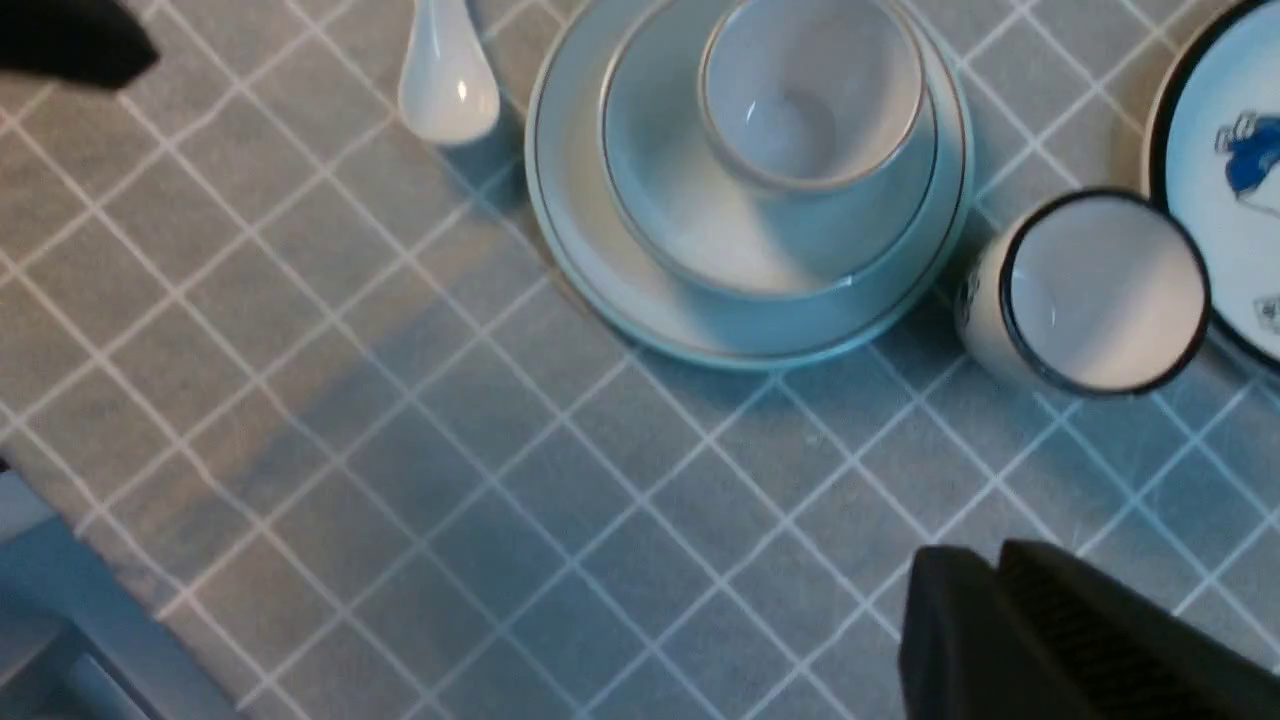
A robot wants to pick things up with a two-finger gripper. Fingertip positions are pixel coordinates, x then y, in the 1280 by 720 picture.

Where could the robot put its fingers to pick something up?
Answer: [[1021, 194], [1071, 418]]

